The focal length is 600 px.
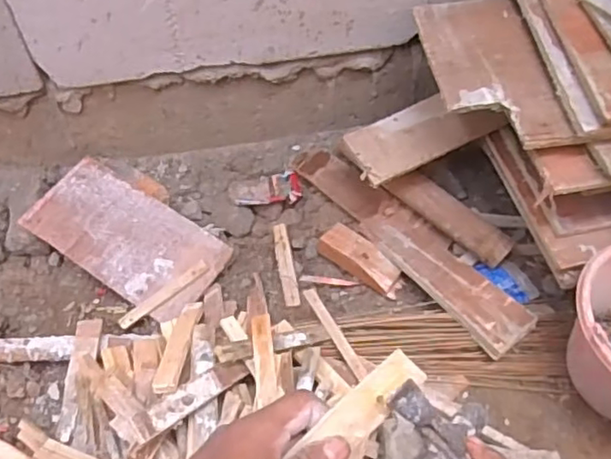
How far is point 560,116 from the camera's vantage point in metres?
0.81

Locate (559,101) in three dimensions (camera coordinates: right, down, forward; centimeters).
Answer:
(34.5, -17.4, 82.1)

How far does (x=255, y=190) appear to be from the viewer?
1096 mm

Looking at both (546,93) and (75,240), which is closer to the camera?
(546,93)

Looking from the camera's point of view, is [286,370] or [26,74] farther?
[26,74]

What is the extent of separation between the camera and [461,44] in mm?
902

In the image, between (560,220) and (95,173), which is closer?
(560,220)

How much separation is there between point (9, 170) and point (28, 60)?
24.4 centimetres

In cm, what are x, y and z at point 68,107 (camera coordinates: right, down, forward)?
(-39.9, -20.5, 101.3)

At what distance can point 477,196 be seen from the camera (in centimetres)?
113.2

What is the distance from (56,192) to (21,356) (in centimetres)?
28.6

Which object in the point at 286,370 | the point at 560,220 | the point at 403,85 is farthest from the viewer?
the point at 403,85

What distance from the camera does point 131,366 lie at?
0.80 meters

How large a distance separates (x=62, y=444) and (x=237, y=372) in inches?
9.20

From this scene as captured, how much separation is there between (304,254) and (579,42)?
52.9cm

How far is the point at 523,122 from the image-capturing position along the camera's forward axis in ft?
2.67

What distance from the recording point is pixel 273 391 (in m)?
0.73

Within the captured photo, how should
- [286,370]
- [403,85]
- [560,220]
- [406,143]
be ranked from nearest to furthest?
1. [286,370]
2. [560,220]
3. [406,143]
4. [403,85]

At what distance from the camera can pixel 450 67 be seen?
34.54 inches

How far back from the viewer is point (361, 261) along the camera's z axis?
100.2 cm

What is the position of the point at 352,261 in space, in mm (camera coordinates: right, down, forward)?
(79, 54, 1010)

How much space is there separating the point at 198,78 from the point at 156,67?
74mm

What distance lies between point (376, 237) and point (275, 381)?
368mm
